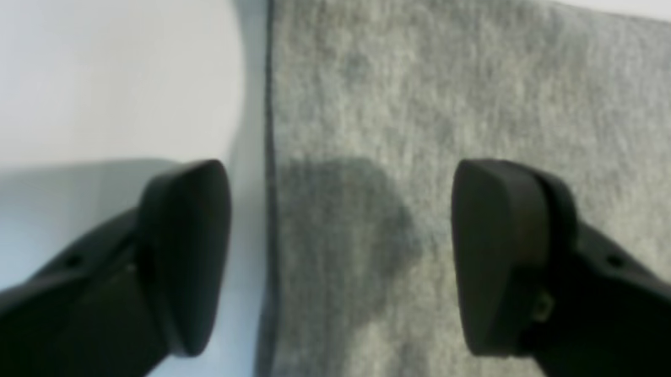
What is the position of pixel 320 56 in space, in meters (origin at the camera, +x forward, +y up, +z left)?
(0.108, 0.030, 0.003)

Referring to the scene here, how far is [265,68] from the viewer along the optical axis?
10.8 cm

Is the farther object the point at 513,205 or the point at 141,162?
the point at 141,162

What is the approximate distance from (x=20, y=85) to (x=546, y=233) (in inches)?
4.19

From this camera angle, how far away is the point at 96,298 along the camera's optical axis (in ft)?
0.210

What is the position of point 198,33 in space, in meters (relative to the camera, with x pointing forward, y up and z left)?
(0.108, 0.035, 0.031)

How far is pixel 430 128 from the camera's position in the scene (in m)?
0.110

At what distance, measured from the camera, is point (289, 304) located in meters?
0.099

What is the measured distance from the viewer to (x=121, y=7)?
10.4 centimetres

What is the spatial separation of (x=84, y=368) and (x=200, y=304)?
23mm

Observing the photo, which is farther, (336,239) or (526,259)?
(336,239)

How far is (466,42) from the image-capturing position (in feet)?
0.377

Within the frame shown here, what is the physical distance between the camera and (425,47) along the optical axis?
0.370ft

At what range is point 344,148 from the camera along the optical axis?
4.13 inches

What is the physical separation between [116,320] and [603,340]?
2.84 inches

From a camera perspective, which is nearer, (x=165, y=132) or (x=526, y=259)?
(x=526, y=259)

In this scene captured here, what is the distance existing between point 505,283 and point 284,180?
53mm

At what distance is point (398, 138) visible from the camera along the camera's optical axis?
0.108 metres

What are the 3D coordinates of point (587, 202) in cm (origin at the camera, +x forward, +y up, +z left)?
(11.6, -0.4, -6.6)

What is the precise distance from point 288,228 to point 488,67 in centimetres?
6.4

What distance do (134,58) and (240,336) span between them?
6.6cm
